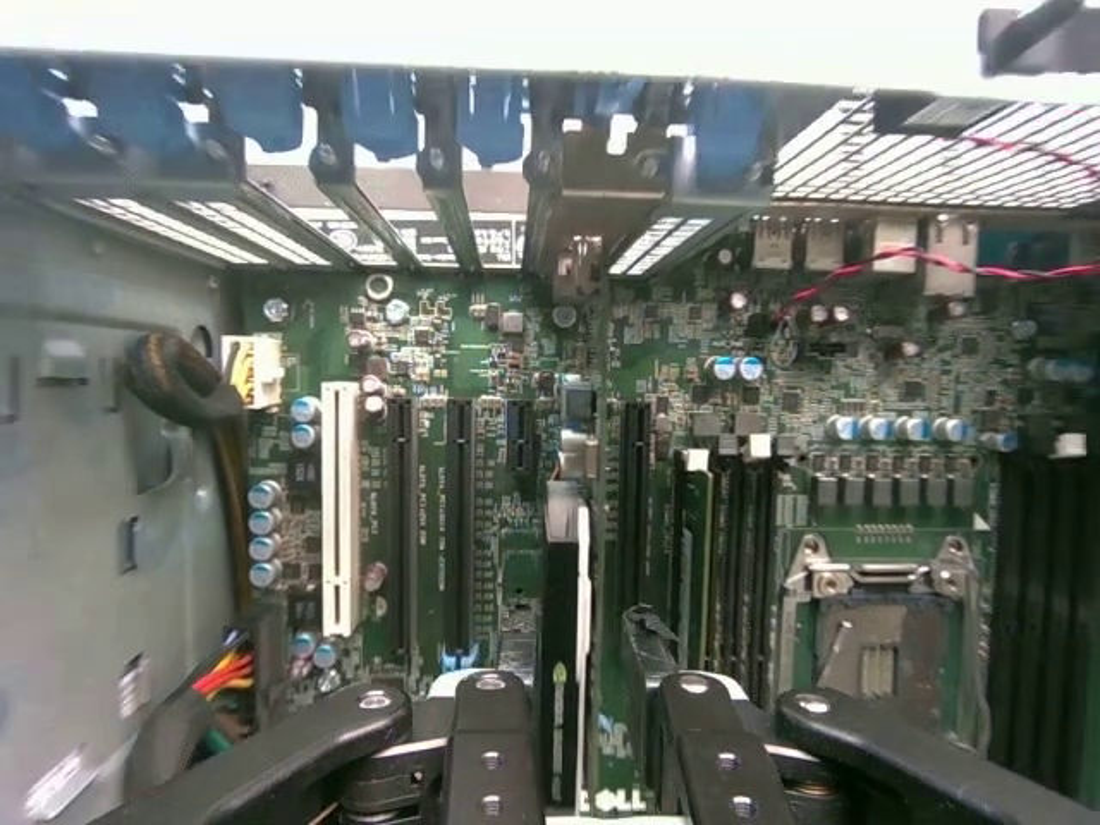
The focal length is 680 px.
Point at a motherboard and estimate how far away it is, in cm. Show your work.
Pixel: (777, 446)
Endpoints: (253, 563), (999, 481)
Span in pixels = sqrt((999 - 253)**2 + (563 - 481)**2) = 750 px
Physical span ~ 27.5 cm
Depth = focal length * physical span / span in pixels = 680 * 27.5 / 750 = 24.9 cm
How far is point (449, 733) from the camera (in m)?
0.10
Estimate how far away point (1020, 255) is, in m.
0.24
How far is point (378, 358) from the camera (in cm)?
23.6
